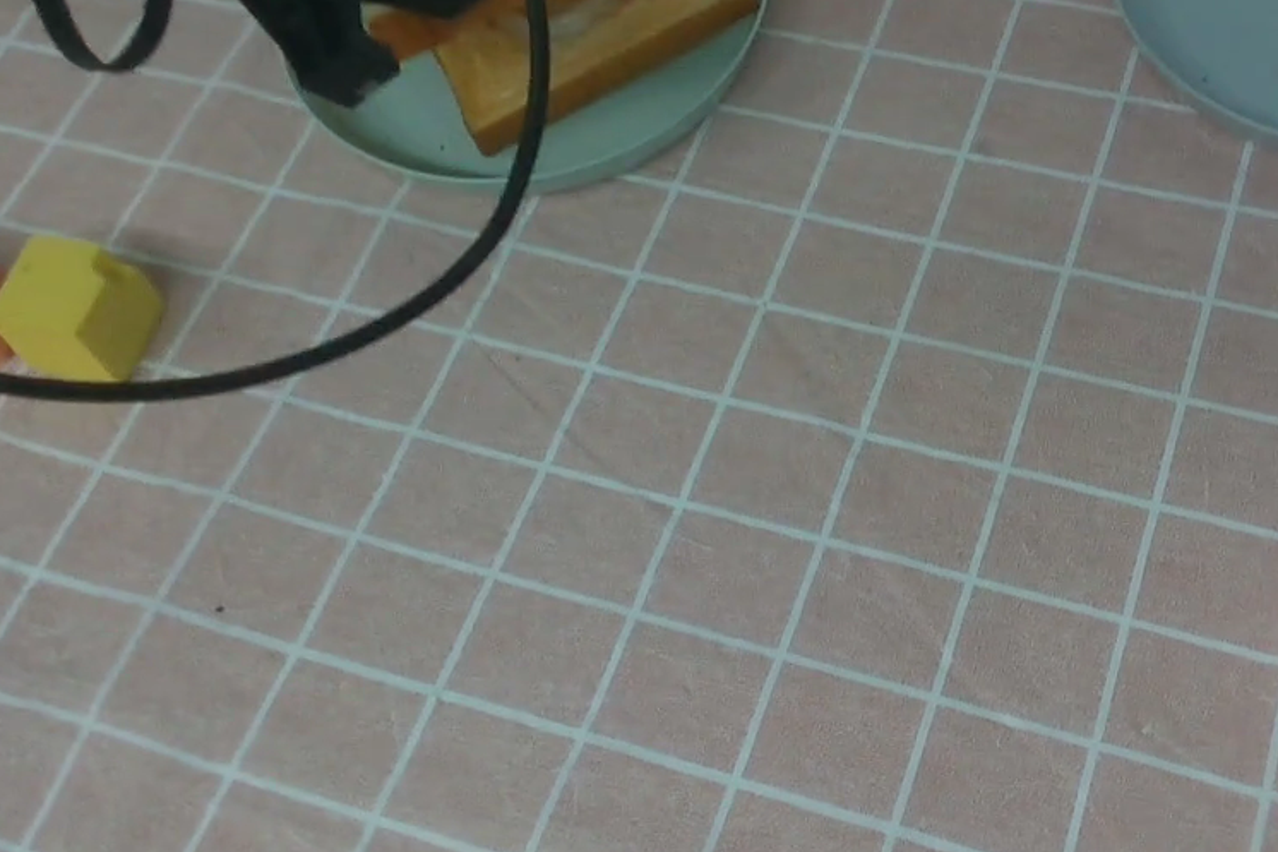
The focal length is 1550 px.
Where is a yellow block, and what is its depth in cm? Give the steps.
Pixel: (76, 312)
Opposite edges: (41, 372), (109, 256)
Span in pixels = sqrt((109 - 41)**2 + (372 - 256)**2) = 134 px
True span ~ 4.6 cm
Depth = focal length * true span / span in pixels = 1550 * 4.6 / 134 = 53.2 cm
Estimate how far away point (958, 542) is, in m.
0.48
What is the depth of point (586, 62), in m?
0.56
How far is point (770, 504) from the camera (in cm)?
49.1
